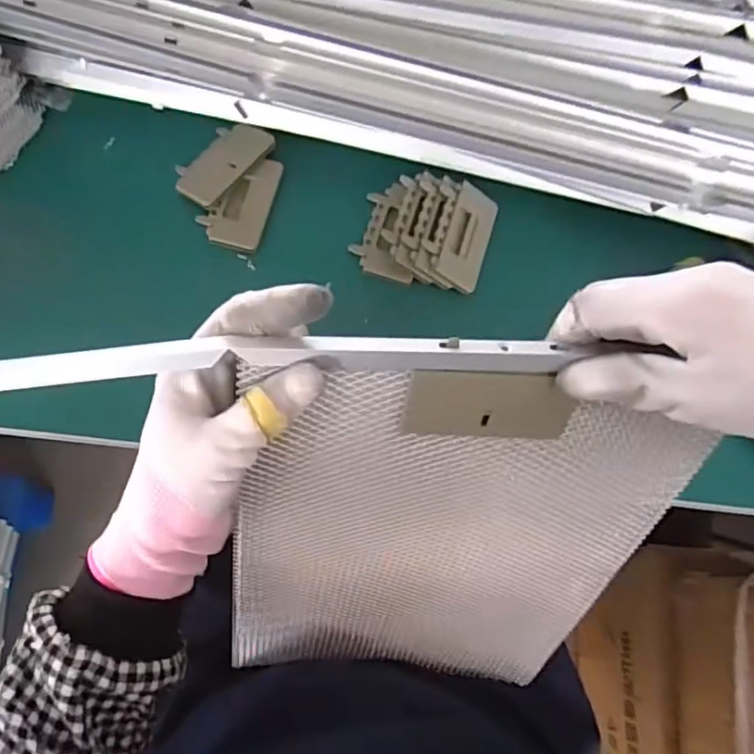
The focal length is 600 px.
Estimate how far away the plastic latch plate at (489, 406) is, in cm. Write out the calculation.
Opposite edges: (406, 400), (576, 407)
Actual size ~ 8.7 cm
Size in the image = sqrt((576 - 406)**2 + (407 - 400)**2) = 170 px
Distance from the camera = focal length * actual size / size in the image = 600 * 8.7 / 170 = 30.7 cm
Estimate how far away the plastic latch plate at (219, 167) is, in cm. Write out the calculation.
Opposite edges: (184, 197), (259, 128)
Actual size ~ 8.8 cm
Size in the image = sqrt((259 - 184)**2 + (197 - 128)**2) = 102 px
Distance from the camera = focal length * actual size / size in the image = 600 * 8.8 / 102 = 51.8 cm
